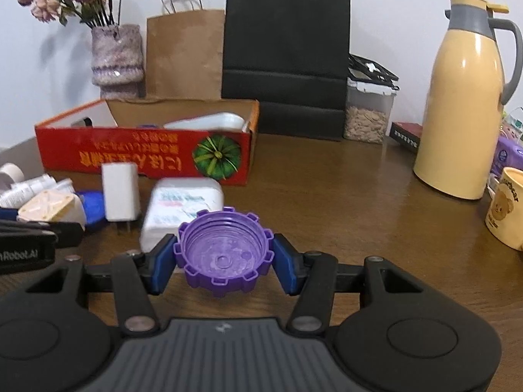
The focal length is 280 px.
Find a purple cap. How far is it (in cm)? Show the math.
Pixel: (222, 251)
Edges: (176, 258), (271, 245)
Size in pixels = √((271 − 176)² + (258 − 245)²) = 96 px
Actual size ≈ 4.5 cm
Distance = focal length × actual size ÷ size in pixels = 280 × 4.5 ÷ 96 = 13.1 cm
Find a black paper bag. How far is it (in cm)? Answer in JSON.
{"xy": [286, 33], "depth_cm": 50.1}
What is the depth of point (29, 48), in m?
0.76
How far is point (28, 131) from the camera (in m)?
0.90
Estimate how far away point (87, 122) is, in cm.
49.3
